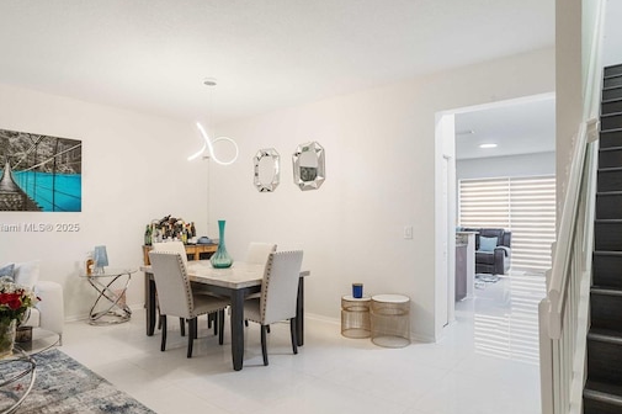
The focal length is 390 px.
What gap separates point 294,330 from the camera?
3631 millimetres

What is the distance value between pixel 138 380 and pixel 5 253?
8.38 feet

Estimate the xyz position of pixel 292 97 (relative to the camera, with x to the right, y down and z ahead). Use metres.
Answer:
(-0.22, -1.30, 4.80)

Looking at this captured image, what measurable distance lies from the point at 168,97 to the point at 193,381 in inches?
131

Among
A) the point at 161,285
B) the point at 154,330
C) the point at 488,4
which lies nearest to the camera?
the point at 488,4

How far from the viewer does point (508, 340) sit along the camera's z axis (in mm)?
3917

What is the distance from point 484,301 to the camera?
5839mm

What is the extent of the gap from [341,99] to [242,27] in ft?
6.10

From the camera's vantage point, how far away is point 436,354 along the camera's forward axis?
11.6ft

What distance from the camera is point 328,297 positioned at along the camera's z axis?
473 cm

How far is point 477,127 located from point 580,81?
14.0 feet

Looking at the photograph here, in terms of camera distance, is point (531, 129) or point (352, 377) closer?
point (352, 377)

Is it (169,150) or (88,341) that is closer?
(88,341)

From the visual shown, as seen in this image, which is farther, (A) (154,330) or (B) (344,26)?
(A) (154,330)

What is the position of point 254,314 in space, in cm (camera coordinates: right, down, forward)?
(-49, 94, 338)

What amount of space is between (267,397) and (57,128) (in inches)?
161

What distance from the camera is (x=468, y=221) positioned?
9530 mm

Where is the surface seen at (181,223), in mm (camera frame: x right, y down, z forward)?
(-1880, 251, 5755)

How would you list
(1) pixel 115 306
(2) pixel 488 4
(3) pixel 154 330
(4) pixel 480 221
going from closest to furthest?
(2) pixel 488 4
(3) pixel 154 330
(1) pixel 115 306
(4) pixel 480 221

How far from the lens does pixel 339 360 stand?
3.39 meters

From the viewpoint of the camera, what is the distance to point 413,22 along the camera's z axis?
2990mm

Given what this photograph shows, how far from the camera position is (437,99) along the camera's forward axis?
3968 millimetres

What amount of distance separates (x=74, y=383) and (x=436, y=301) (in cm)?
320
